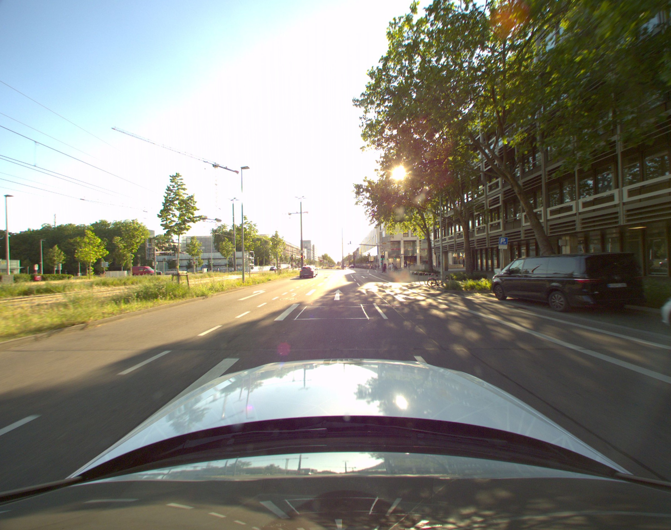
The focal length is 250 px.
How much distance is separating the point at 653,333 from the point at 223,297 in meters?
14.4

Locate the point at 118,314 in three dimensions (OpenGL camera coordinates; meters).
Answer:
(-6.56, -1.49, -7.44)

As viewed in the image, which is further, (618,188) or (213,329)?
(618,188)

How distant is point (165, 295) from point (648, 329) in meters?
15.6

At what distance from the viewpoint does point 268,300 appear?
11352mm

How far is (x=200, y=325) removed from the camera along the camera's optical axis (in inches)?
259

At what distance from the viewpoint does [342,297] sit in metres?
12.1

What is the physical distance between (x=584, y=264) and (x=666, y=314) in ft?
7.22

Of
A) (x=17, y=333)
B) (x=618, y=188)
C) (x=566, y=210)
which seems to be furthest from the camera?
(x=566, y=210)

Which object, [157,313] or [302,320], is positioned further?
[157,313]

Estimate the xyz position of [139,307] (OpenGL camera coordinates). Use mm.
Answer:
(-6941, -1494, -8684)

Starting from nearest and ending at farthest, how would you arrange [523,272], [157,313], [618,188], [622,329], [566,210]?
[622,329], [157,313], [523,272], [618,188], [566,210]

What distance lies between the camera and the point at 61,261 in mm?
50003

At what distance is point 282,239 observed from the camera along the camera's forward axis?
33.0m

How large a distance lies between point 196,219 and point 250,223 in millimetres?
9597

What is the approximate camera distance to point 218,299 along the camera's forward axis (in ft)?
38.1

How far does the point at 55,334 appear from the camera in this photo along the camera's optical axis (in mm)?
5538

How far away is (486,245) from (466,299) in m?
20.6

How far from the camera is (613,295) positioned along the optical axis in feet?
24.1

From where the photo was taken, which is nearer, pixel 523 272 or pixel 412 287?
pixel 523 272

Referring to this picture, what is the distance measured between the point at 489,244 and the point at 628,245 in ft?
31.9

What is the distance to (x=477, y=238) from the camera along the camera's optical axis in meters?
28.5

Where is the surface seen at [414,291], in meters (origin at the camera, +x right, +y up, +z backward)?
(4.59, -1.69, -15.60)
